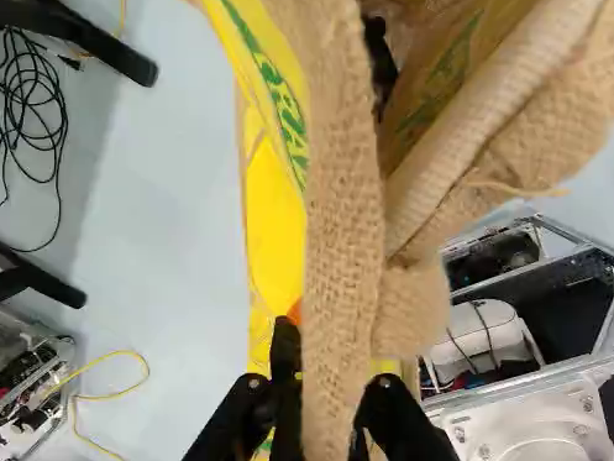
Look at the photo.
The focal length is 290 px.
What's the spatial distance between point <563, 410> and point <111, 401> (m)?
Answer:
1.726 m.
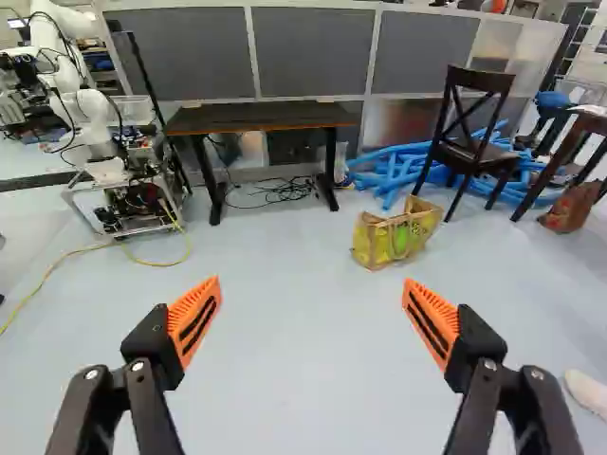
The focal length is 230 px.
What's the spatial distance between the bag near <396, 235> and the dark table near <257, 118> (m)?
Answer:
1.093 m.
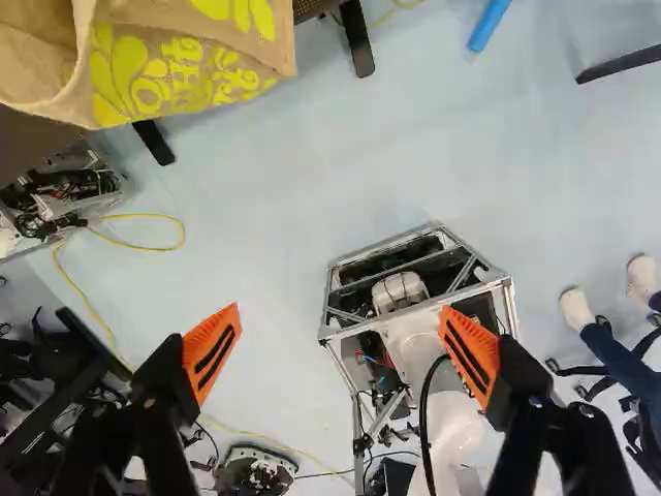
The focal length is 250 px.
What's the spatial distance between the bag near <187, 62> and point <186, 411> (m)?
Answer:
0.337 m.
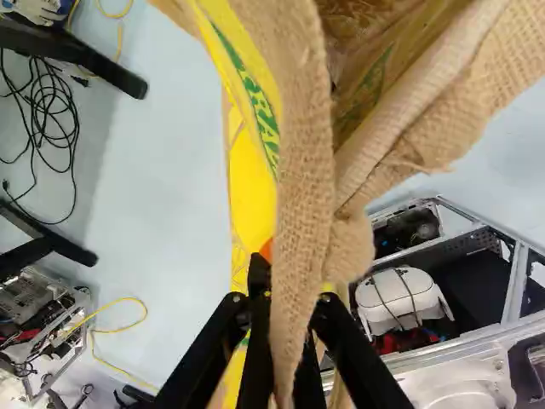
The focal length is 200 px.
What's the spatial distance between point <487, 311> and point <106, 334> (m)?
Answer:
1.883 m.
